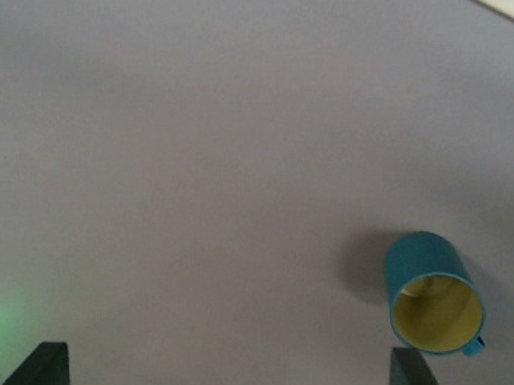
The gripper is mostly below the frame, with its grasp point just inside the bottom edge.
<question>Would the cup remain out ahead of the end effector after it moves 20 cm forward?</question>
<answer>Yep.</answer>
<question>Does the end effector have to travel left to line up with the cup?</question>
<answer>Nope.</answer>
